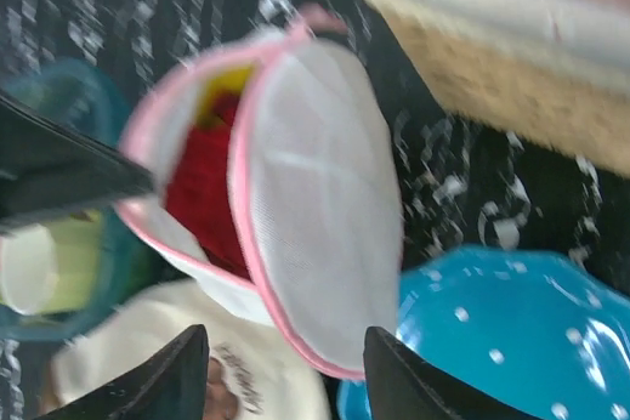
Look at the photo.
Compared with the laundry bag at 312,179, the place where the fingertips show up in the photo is lower.
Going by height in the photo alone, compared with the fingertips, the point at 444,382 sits lower.
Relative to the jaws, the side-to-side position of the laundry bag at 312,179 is 0.012 metres right.
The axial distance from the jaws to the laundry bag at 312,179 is 0.085 metres.
